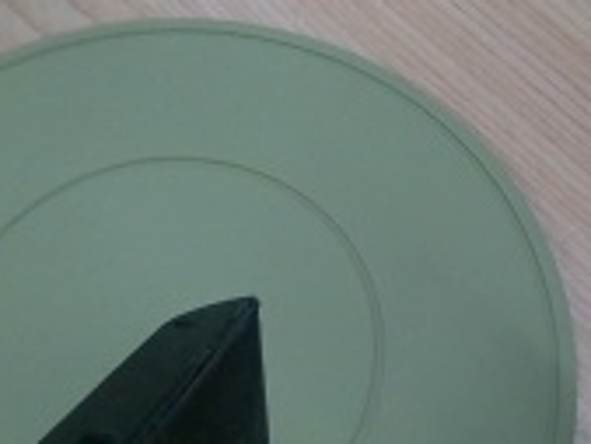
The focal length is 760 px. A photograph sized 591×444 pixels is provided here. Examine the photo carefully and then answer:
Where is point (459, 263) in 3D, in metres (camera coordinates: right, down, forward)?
(0.034, 0.009, 0.155)

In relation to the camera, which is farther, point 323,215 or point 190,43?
point 190,43

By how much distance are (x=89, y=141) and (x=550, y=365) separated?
0.355ft

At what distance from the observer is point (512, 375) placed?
0.143 m

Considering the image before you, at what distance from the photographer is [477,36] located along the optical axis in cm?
18.9

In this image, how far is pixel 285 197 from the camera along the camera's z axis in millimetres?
167

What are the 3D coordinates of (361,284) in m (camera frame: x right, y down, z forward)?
(0.014, 0.013, 0.156)

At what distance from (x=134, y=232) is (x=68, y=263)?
0.046 ft

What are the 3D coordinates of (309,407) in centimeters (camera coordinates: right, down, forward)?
(0.3, 3.5, 14.6)

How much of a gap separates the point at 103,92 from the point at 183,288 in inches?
2.01

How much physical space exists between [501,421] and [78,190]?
9.9 centimetres

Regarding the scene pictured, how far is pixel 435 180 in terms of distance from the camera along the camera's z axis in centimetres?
16.6

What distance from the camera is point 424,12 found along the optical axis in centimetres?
19.4

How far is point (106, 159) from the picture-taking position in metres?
0.175

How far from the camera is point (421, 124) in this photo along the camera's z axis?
0.173m

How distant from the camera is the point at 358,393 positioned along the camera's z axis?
14.6 cm

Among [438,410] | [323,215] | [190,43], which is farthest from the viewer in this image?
[190,43]

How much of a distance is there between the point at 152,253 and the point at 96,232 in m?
0.012

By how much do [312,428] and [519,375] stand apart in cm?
4.1

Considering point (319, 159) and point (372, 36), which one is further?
point (372, 36)

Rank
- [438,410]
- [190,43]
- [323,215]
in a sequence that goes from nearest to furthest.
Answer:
[438,410], [323,215], [190,43]

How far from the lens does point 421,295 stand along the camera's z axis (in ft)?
0.502
